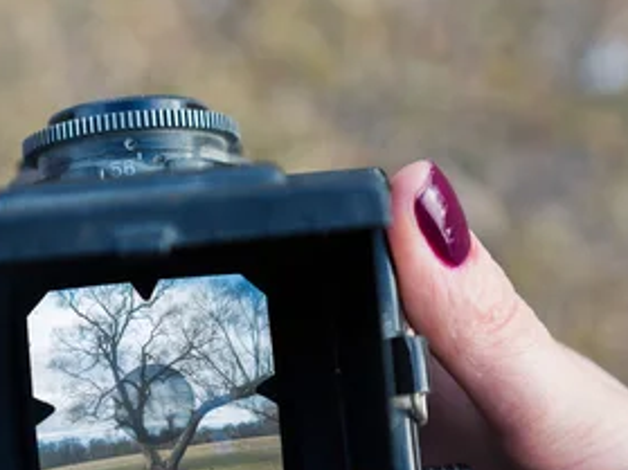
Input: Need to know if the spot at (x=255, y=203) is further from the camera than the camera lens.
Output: no
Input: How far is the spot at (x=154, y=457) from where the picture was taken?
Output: ~37.9 cm
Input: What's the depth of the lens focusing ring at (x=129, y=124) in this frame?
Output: ~39.9 cm
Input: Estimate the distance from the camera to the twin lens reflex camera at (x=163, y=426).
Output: ~38.0 cm
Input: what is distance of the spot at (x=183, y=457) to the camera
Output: ~37.8 cm
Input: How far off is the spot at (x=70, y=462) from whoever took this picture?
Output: ~37.9 cm
